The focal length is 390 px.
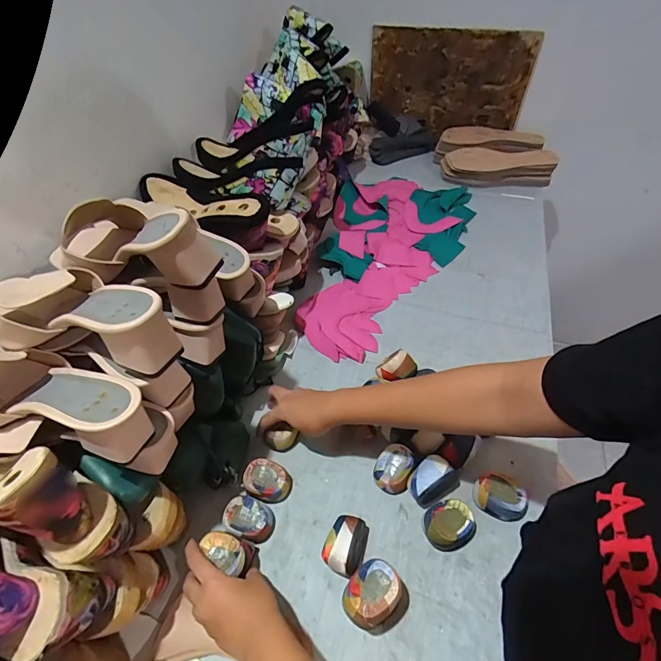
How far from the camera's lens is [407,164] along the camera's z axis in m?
0.982

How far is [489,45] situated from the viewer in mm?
755

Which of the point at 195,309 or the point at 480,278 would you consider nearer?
the point at 195,309

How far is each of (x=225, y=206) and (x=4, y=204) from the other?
249mm

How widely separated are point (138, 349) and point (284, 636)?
293 mm

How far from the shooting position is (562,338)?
148.8 cm

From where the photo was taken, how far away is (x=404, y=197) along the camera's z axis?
0.891 metres

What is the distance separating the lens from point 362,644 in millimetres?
433

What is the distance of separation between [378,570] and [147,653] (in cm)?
28.1

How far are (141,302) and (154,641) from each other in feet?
1.318

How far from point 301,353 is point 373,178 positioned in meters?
0.540

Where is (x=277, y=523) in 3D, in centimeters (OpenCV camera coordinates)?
(-7.0, 25.7, 51.7)

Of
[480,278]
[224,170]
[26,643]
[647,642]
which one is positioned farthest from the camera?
[480,278]

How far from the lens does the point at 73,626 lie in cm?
31.5

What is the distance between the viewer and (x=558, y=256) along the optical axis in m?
1.212

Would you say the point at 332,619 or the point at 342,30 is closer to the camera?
the point at 332,619

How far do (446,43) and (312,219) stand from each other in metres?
0.461

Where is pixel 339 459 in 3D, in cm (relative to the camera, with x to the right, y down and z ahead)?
(1.3, 18.7, 56.4)

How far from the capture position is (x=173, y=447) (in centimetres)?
43.3

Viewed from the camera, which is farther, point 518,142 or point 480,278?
point 518,142

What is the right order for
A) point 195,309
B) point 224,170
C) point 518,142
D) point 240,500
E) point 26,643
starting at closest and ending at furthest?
1. point 26,643
2. point 195,309
3. point 240,500
4. point 224,170
5. point 518,142

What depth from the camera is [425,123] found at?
38.09 inches

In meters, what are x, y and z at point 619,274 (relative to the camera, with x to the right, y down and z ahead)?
(0.927, -0.179, 1.246)
